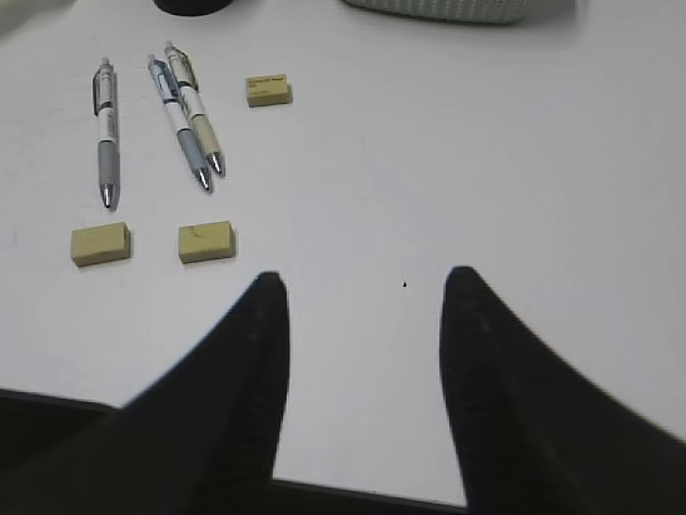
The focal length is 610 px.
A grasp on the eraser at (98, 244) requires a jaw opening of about 2.2 cm.
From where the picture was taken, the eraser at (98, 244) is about 36.8 cm away.
